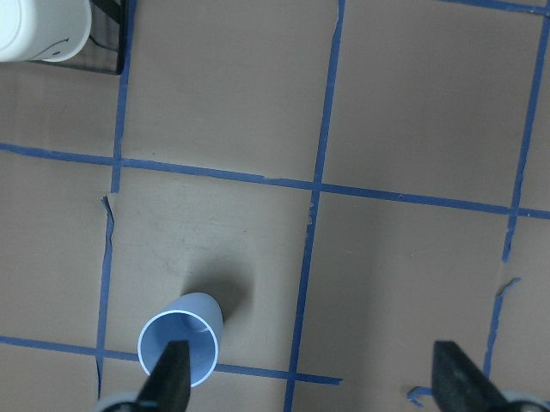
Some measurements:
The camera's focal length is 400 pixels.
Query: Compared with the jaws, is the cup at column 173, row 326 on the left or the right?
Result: Left, no doubt.
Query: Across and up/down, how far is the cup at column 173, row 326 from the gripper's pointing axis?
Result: The gripper should go 13.6 cm to the left and 11.4 cm down.
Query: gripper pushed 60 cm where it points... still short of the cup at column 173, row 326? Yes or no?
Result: No
